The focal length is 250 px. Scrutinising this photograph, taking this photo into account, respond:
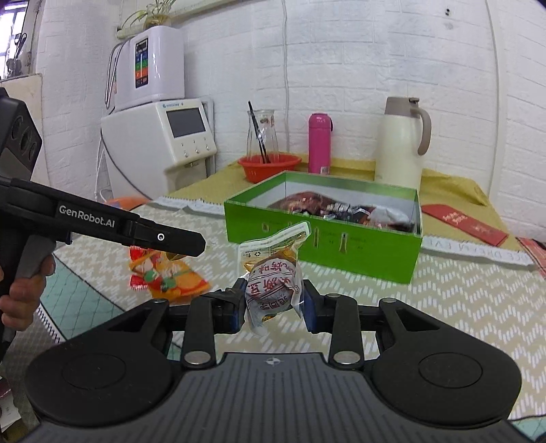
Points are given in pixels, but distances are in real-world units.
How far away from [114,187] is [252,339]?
978 mm

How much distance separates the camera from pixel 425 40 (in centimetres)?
48.2

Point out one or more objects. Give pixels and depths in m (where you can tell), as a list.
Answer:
- green box (321, 239): 0.313 m
- orange packet (171, 276): 0.286 m
- clear pouch (273, 273)

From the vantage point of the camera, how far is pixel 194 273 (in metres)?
0.297

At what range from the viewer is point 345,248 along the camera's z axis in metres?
0.301

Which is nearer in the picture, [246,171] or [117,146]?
[246,171]

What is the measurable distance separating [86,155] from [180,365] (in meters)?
1.161

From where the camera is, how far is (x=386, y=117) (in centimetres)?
56.0

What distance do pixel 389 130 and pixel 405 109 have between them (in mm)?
71

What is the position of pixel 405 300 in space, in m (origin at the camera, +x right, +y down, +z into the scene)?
(0.151, 0.090, 0.255)

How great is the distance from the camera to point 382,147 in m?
0.589

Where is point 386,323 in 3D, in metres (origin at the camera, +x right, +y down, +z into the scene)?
(0.036, 0.033, 0.072)

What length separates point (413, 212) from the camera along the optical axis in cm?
42.5

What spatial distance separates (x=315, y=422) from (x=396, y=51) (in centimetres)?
79.5

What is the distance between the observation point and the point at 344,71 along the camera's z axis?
24.75 inches

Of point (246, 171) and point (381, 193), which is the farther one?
point (246, 171)

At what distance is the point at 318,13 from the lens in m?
0.574

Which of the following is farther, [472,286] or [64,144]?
[64,144]
